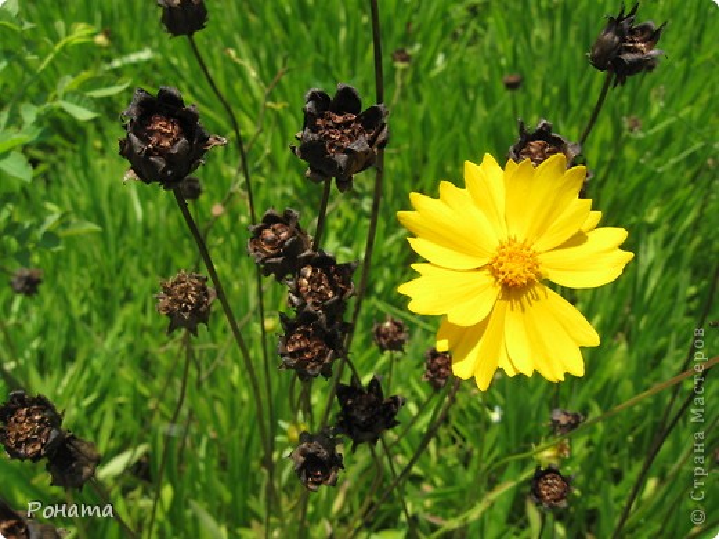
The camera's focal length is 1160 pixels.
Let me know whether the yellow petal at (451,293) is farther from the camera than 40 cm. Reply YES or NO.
NO
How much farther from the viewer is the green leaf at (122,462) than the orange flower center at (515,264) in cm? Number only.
8.8
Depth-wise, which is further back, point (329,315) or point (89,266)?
point (89,266)
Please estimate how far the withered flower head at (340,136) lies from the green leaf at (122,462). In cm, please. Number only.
16.8
